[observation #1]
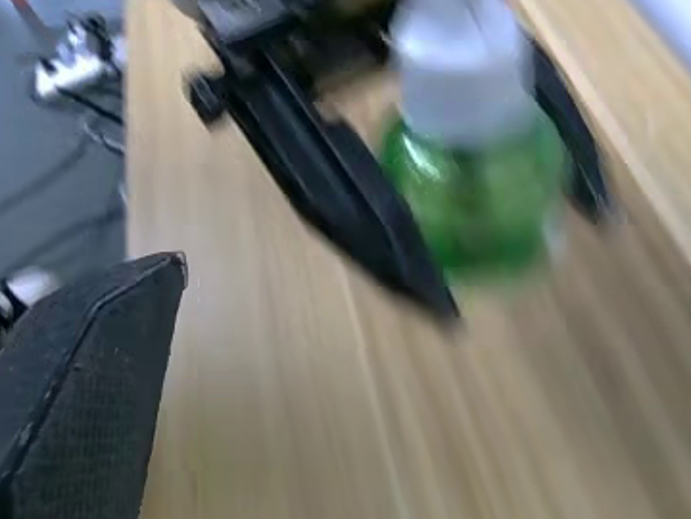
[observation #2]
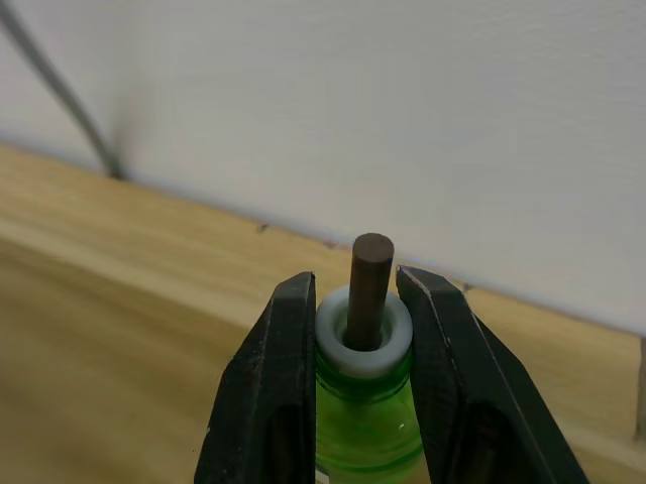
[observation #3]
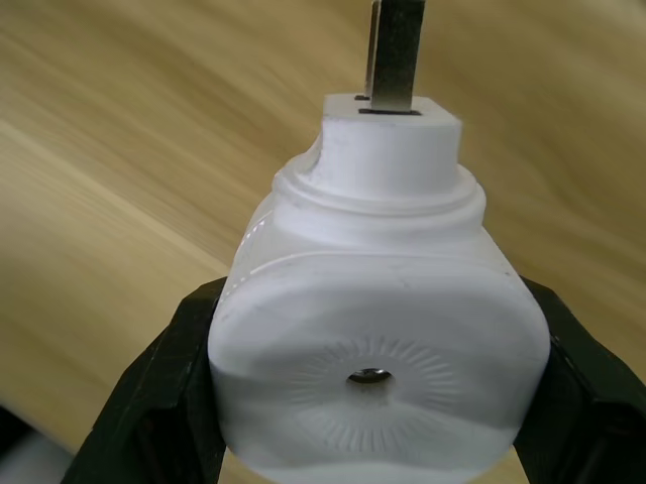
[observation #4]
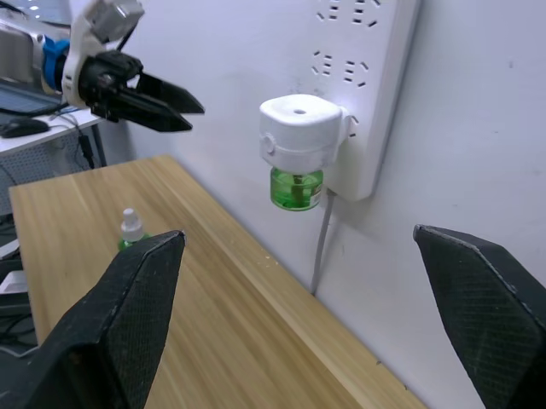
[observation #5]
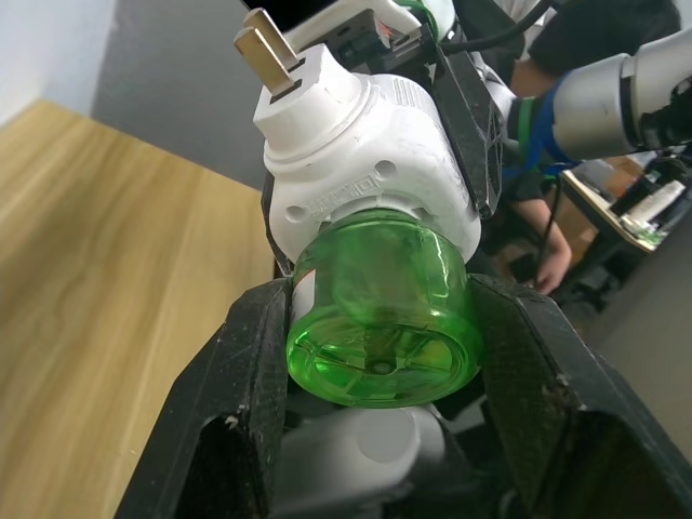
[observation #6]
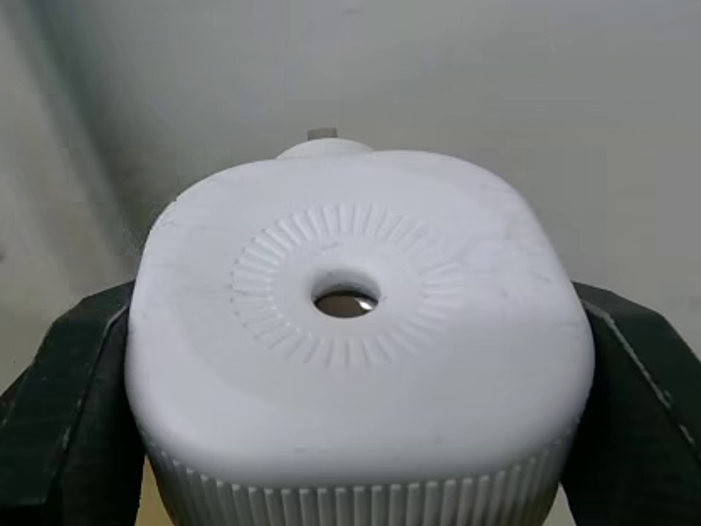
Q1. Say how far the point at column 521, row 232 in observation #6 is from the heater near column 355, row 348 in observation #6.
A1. Somewhere around 0.030 m.

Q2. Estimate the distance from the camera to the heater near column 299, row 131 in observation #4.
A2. It's 0.226 m away.

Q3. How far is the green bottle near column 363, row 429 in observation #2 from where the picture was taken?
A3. The camera is 0.088 m from the green bottle near column 363, row 429 in observation #2.

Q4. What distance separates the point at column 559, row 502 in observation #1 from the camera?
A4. It's about 0.280 m away.

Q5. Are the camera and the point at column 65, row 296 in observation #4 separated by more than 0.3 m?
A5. Yep.

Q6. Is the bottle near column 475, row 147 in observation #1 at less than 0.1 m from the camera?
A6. Nope.

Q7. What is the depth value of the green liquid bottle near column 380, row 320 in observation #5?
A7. I'd estimate 0.080 m.

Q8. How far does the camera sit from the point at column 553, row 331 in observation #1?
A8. Estimated at 0.319 m.

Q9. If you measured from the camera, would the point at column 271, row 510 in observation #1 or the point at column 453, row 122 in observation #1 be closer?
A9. The point at column 453, row 122 in observation #1 is nearer the lens.

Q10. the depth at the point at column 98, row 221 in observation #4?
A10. 0.548 m, roughly.

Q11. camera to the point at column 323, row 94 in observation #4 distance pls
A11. It's 0.280 m away.

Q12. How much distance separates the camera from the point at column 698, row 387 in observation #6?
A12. It's about 0.071 m away.

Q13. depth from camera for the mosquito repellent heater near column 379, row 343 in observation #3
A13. I'd say 0.061 m.

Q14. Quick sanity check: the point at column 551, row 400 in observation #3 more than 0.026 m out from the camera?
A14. Yep.

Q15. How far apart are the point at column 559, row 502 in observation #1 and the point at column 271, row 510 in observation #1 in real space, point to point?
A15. Around 0.109 m.

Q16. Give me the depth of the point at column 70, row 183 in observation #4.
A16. The depth is 0.618 m.

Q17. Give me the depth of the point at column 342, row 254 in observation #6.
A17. Its depth is about 0.087 m.

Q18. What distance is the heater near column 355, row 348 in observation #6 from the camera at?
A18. It's about 0.074 m away.

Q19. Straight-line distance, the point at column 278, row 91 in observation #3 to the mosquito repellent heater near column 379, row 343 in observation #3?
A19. Best guess: 0.125 m.

